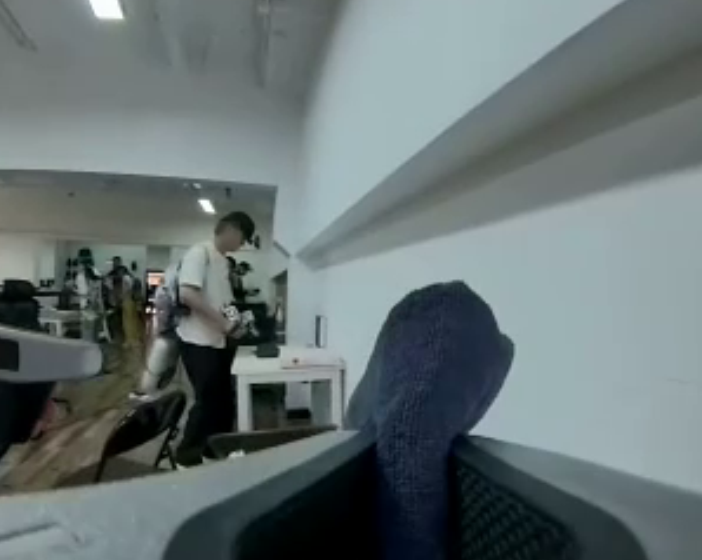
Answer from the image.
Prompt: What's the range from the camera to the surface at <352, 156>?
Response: 48.3 inches

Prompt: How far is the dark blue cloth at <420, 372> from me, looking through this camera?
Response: 3.8 inches

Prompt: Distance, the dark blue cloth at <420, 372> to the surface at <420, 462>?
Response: 1.0 inches

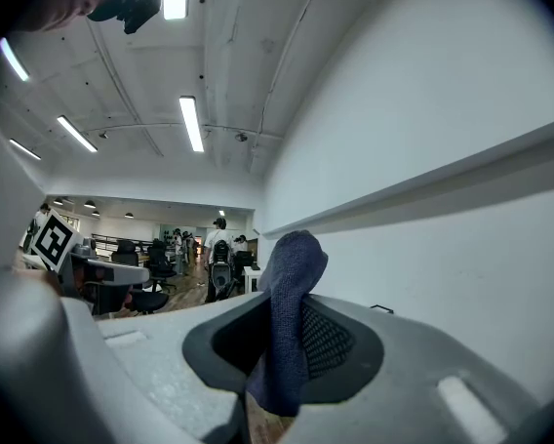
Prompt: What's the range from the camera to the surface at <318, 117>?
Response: 47.2 inches

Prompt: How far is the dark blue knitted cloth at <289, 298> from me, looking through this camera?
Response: 3.5 inches

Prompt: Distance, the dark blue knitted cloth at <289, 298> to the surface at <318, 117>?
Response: 61.8 inches

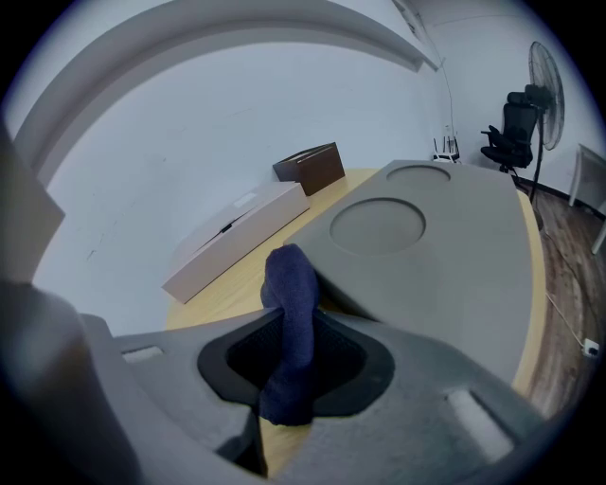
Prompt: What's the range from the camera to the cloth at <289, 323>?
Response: 3.6 inches

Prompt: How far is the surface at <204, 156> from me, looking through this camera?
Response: 13.4 inches

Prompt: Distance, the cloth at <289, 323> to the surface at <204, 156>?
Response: 19.0 inches

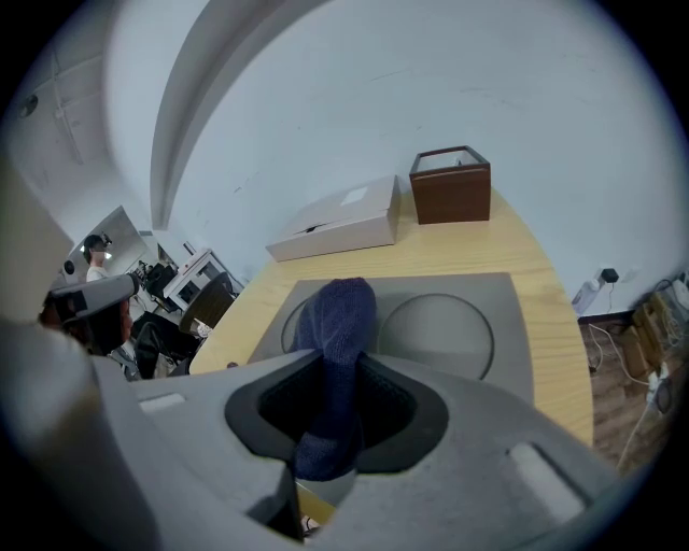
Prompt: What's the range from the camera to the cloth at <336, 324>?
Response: 4.0 inches

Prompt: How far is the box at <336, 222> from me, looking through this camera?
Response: 11.6 inches

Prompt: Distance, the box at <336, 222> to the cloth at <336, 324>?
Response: 9.1 inches

